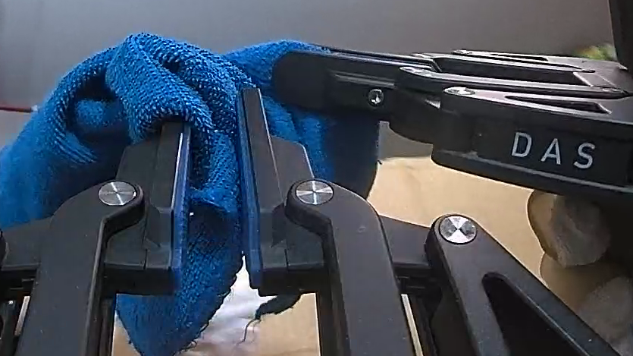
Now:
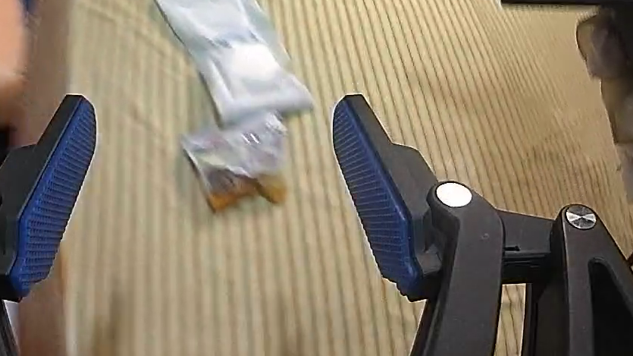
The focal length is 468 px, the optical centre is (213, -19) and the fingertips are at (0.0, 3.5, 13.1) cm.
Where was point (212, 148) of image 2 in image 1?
[200, 347]
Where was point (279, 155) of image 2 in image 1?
[251, 349]
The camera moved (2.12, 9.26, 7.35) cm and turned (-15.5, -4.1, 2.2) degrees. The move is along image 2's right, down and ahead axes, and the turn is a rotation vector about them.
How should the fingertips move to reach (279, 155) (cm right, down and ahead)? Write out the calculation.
Match in image 1: (251, 349)
Lens distortion: too large to triangulate
Estimated depth ~ 26.1 cm
Right of the camera ~ 3.9 cm
Down from the camera ~ 10.3 cm
Offset = (right, down, depth) - fingertips = (3.9, 10.3, 26.1) - (0.0, 3.5, 13.1) = (3.9, 6.8, 13.0) cm
Between the fingers? no
